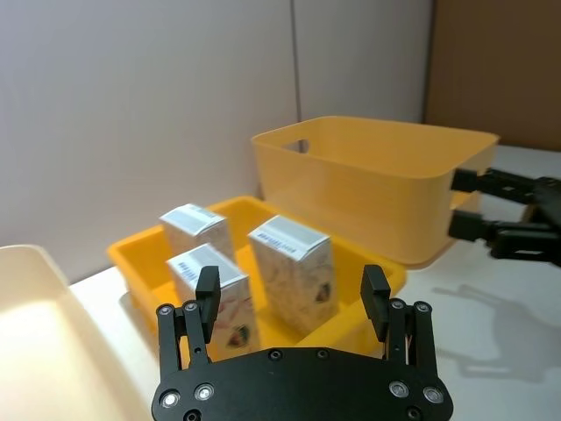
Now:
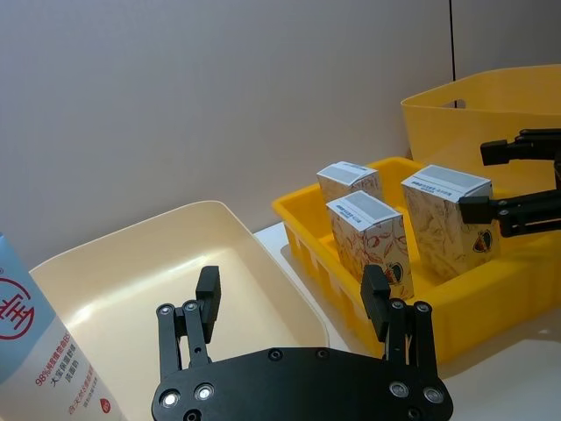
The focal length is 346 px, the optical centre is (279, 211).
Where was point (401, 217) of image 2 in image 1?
[246, 278]
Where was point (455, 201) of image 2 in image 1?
[298, 258]
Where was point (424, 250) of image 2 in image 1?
[271, 298]
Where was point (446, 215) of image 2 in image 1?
[291, 270]
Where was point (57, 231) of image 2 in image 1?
out of view
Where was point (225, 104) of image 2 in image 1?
[47, 127]
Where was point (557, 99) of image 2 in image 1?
[376, 149]
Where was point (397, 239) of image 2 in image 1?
[243, 301]
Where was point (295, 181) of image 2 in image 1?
[139, 216]
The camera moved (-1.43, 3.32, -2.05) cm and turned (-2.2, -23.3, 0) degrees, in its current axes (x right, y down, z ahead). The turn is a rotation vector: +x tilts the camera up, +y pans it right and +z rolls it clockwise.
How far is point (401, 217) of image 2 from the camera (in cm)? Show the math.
In image 1: (246, 278)
Lens distortion: small
Without the rotation = (246, 278) rotated by (2.2, 23.3, 0) degrees = (390, 267)
Parallax in y = 267 - 217 = 50 px
Pixels from centre = 267 - 211 = 56 px
Depth = (focal length * move down - pixels from centre * move ahead) / parallax = (346 * 3.32 - 56 * (-2.05)) / 50 = (1148.72 - (-114.8)) / 50 = 1263.52 / 50 = 25.3 cm
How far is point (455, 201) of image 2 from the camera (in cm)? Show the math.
In image 1: (298, 258)
Lens distortion: small
Without the rotation = (298, 258) rotated by (2.2, 23.3, 0) degrees = (451, 249)
Parallax in y = 249 - 201 = 48 px
Pixels from centre = 249 - 211 = 38 px
Depth = (focal length * move down - pixels from centre * move ahead) / parallax = (346 * 3.32 - 38 * (-2.05)) / 48 = (1148.72 - (-77.9)) / 48 = 1226.62 / 48 = 25.6 cm
